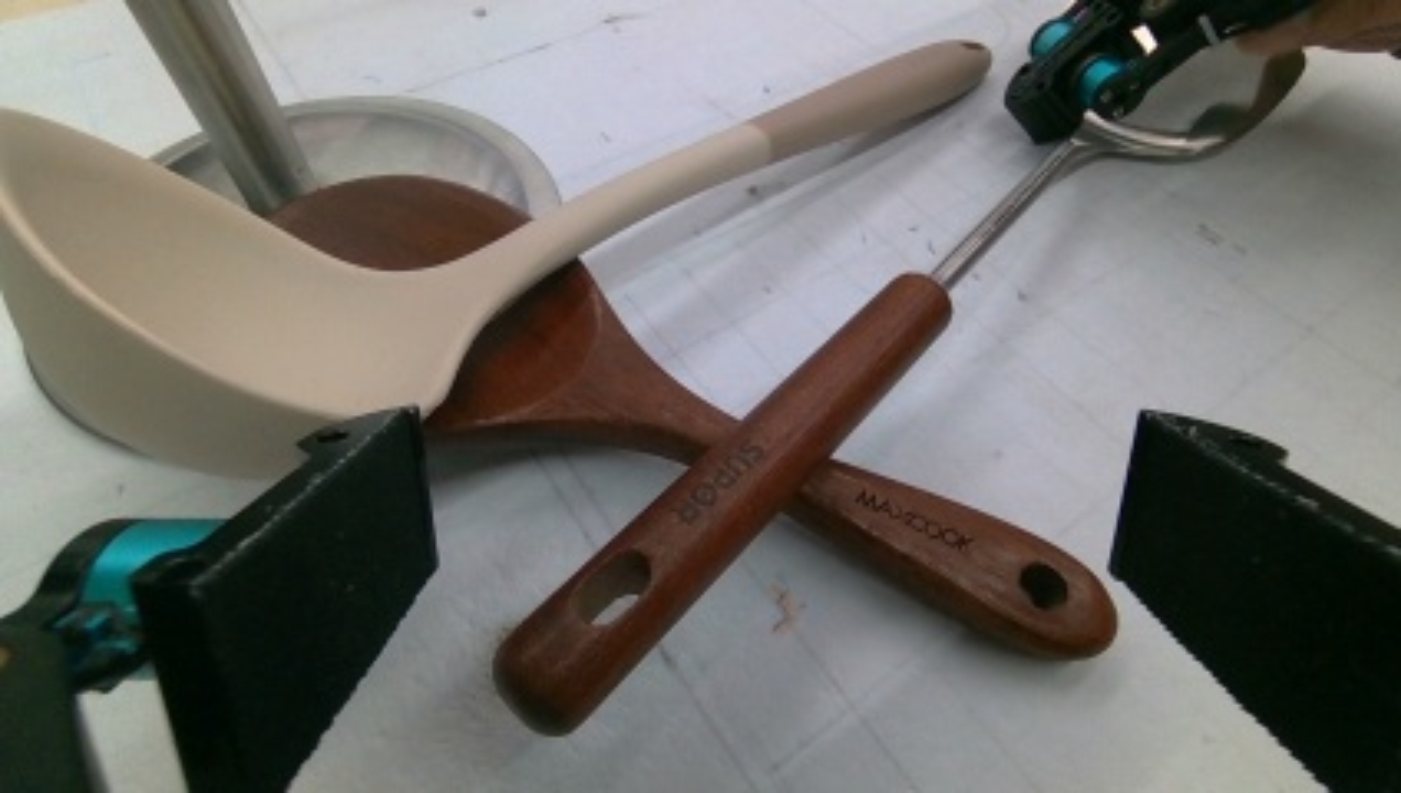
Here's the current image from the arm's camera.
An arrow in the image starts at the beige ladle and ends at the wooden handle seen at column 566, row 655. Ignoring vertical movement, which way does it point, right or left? right
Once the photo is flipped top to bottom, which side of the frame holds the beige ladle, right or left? left
